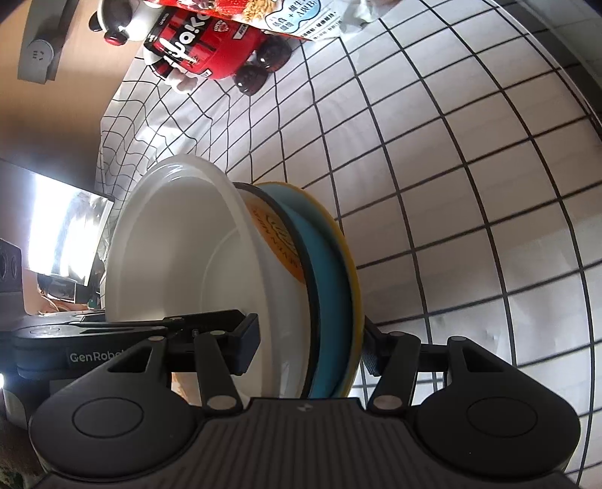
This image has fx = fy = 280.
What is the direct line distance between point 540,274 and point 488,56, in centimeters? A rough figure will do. 15 cm
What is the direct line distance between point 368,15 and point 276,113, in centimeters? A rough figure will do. 15 cm
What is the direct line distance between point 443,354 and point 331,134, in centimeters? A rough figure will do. 19 cm
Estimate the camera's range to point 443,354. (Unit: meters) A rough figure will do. 0.08 m
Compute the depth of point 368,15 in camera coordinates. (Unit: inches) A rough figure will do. 8 in
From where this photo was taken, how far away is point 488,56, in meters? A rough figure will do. 0.13 m
